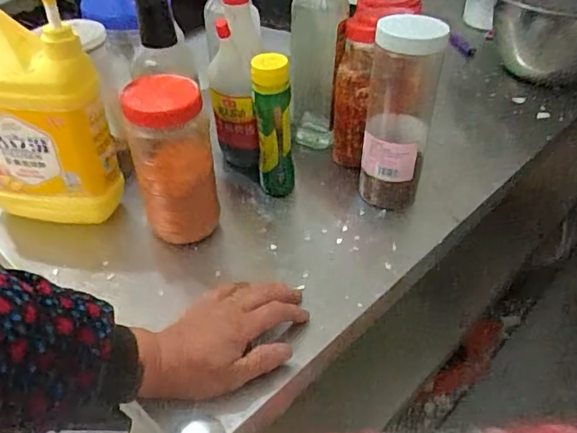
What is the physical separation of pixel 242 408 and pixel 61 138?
12.26 inches

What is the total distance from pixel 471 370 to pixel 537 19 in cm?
71.6

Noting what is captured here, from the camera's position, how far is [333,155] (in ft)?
2.24

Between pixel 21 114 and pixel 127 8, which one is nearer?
pixel 21 114

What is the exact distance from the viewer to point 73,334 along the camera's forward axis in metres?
0.34

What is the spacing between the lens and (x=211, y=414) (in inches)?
16.03

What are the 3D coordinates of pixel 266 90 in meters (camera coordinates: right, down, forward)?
(-0.023, -0.134, 0.555)

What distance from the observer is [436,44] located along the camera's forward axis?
484mm

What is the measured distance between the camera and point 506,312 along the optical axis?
1.32 m

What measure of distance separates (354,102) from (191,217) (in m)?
0.24

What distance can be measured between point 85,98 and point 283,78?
197 millimetres

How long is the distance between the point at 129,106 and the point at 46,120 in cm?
9.5

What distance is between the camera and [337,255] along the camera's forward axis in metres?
0.55

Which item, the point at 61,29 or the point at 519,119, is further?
the point at 519,119

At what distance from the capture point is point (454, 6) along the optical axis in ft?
3.60

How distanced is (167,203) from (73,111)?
0.12 metres

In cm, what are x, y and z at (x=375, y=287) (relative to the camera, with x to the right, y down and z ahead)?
(8.7, 7.0, 50.9)

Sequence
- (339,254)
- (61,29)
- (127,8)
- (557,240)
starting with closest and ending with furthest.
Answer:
(61,29)
(339,254)
(127,8)
(557,240)

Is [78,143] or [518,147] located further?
[518,147]

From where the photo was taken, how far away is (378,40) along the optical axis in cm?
50.8

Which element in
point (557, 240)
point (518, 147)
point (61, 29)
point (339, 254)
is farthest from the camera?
point (557, 240)

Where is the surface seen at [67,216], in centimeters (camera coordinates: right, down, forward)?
(-24.6, 0.1, 58.7)

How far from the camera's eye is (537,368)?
1.39m
